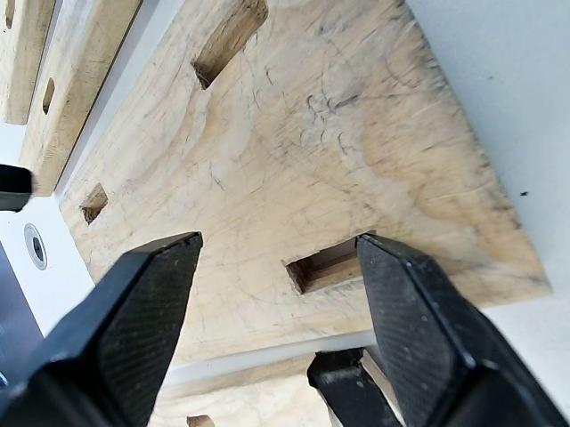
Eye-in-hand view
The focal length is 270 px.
Operator: At what distance from the camera does the point at 102,233 appear? (in mm)
Robot: About 180 millimetres.
Operator: Checking: how far is the point at 429,251 from my camera right now? (in mm)
Robot: About 82 millimetres.
Operator: Need the closer of the point at 333,389 and the point at 30,20 to the camera.
Robot: The point at 333,389.
Operator: Can you tell how far the point at 306,276 is from the camera? (in mm)
Robot: About 115 millimetres.
Operator: What's the range from the camera to the point at 53,263? (in mm)
Robot: About 294 millimetres.
